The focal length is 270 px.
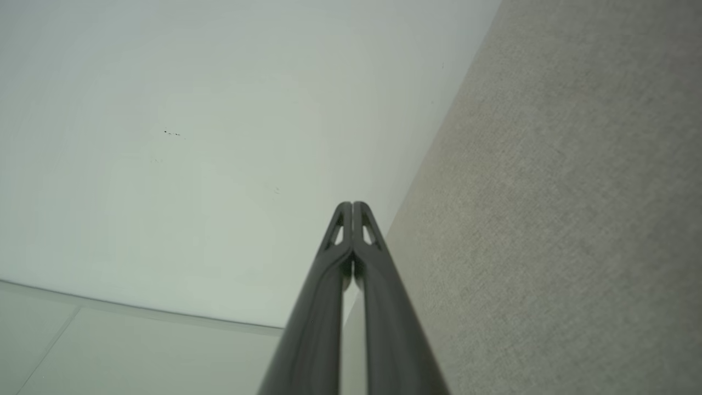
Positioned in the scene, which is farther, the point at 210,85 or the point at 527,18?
the point at 210,85

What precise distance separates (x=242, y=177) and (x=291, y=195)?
0.125 m

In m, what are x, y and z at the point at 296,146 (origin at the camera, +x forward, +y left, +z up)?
(0.621, 0.122, 0.113)

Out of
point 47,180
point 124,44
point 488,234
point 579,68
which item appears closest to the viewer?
point 579,68

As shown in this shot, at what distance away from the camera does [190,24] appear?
48.9cm

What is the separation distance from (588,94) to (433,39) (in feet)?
1.339

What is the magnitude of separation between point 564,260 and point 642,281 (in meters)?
0.039

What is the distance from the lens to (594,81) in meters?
0.160

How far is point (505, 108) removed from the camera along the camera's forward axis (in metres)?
0.241

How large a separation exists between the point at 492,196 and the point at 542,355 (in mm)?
120

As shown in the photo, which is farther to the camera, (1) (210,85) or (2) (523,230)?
(1) (210,85)

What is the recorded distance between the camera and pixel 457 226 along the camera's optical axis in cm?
27.1

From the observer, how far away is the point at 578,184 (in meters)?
0.156

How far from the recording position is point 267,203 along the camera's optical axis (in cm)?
69.2

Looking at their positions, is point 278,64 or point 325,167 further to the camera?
point 325,167

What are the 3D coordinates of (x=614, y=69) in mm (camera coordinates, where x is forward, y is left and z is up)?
(149, -154, 73)

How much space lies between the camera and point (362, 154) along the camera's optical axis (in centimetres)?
62.7

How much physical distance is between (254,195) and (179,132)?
0.698 feet

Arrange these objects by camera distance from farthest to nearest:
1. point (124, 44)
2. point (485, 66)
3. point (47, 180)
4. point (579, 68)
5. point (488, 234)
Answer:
point (47, 180), point (124, 44), point (485, 66), point (488, 234), point (579, 68)

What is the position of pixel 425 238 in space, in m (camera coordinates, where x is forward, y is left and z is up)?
(0.336, -0.094, -0.054)

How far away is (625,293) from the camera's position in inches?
4.83

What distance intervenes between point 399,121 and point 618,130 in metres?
0.463

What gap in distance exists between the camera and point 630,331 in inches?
4.62
